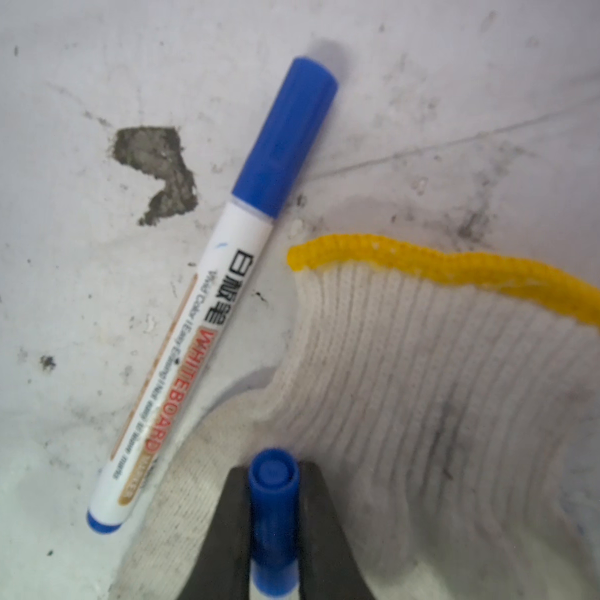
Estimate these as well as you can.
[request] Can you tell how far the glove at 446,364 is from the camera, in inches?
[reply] 3
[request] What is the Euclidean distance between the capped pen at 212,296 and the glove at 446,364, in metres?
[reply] 0.06
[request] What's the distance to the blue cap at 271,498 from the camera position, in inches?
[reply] 3
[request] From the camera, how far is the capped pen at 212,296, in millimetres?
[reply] 88
